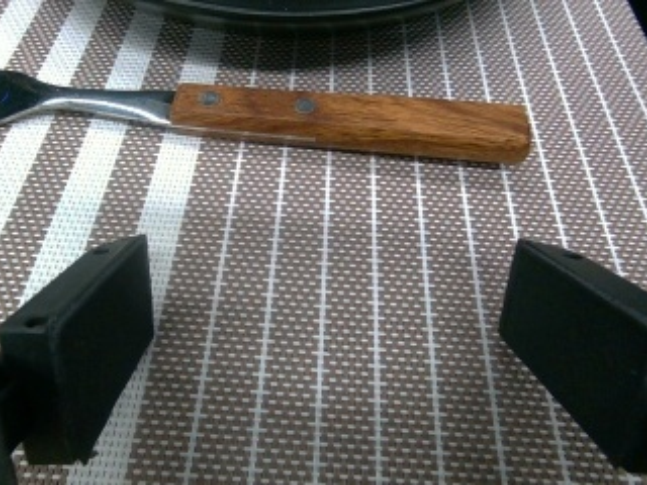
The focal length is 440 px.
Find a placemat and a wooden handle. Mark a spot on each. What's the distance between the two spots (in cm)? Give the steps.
Placemat: at (328, 372), depth ≈ 9.8 cm
Wooden handle: at (421, 126), depth ≈ 11.7 cm
Offset in the image plane ≈ 6.6 cm
Depth offset = 11.7 - 9.8 = 1.9 cm
Straight-line distance = sqrt(offset in the image plane^2 + depth offset^2) = sqrt(6.6^2 + 1.9^2) = 6.9 cm
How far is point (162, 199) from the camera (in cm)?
11.8
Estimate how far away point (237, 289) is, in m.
0.107
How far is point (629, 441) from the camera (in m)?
0.063
